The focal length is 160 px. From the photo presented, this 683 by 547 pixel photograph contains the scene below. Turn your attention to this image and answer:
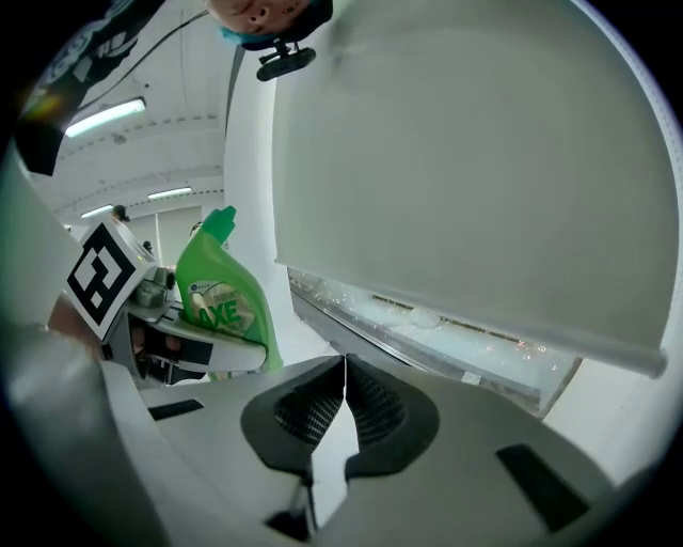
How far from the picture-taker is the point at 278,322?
2.364 feet

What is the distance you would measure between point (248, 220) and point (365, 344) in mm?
648

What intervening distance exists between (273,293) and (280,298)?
4.0 cm

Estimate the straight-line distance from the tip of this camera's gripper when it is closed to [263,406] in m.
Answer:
0.062

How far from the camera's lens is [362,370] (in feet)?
0.278

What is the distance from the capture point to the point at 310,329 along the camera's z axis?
2.293 feet

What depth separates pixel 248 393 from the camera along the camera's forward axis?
5.5 centimetres

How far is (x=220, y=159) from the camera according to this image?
2784 mm

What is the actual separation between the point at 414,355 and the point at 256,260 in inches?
26.91

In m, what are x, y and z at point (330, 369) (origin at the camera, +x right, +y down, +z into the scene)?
(-0.008, 0.055, 0.086)

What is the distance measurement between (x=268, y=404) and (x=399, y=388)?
0.186 feet

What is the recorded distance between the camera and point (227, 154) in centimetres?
45.9

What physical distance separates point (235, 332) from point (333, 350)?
475 mm

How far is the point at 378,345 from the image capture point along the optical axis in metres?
0.524

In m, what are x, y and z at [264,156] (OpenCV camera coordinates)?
(-0.320, -0.478, 0.529)

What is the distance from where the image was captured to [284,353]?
0.578 metres

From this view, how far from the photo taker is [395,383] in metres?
0.068

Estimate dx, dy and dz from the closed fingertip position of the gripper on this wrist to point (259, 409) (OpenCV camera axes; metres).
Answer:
(-0.025, -0.001, -0.059)

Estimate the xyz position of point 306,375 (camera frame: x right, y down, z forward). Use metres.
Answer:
(-0.019, 0.052, 0.074)
